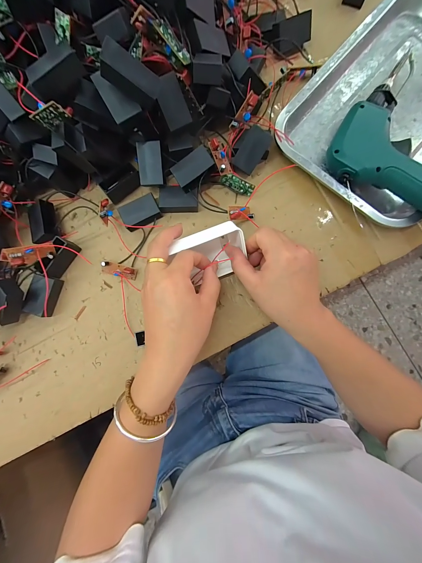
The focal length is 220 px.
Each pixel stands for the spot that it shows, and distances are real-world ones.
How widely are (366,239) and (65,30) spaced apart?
37.9 cm

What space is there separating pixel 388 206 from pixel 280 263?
0.185 m

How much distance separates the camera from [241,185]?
11.05 inches

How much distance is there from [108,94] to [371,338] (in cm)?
126.0

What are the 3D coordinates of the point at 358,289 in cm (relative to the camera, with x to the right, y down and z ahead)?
(70.0, 3.6, 105.4)

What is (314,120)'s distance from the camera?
0.297m

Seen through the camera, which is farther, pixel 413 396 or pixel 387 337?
pixel 387 337

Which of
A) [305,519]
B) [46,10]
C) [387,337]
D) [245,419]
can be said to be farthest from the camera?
[387,337]

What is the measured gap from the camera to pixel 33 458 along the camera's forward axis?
76.9 centimetres

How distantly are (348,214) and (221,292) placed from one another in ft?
0.611

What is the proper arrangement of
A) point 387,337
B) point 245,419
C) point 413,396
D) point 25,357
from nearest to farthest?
point 413,396 < point 25,357 < point 245,419 < point 387,337

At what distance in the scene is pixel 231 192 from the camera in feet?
0.954

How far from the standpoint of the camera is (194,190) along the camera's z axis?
275 mm

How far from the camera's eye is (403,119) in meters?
0.291

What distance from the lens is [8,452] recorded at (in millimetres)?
265

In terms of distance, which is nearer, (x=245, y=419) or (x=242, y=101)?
(x=242, y=101)

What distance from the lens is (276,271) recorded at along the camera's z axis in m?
0.215

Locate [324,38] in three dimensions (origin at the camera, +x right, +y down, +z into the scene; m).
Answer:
(0.161, -0.342, 0.314)

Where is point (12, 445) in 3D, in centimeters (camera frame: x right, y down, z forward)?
(-23.6, 19.5, 26.5)

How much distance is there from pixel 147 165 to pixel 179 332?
0.203 metres

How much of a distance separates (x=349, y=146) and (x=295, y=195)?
0.075 metres

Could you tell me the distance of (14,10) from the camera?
19.6 cm

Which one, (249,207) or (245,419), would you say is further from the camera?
(245,419)
